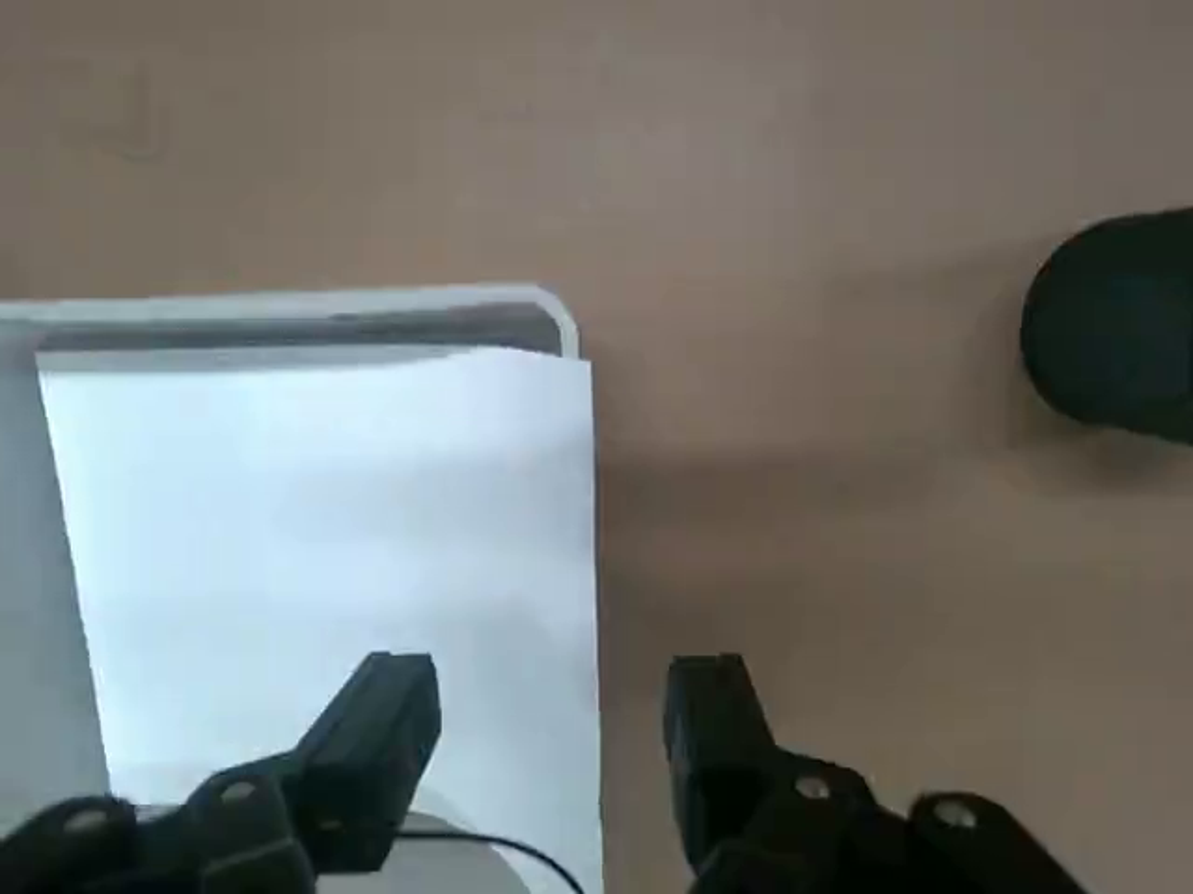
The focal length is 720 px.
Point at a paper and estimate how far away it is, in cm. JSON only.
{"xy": [287, 513], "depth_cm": 30.6}
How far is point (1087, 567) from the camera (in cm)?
30.1
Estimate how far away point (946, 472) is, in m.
0.295
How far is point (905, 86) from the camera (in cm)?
26.7
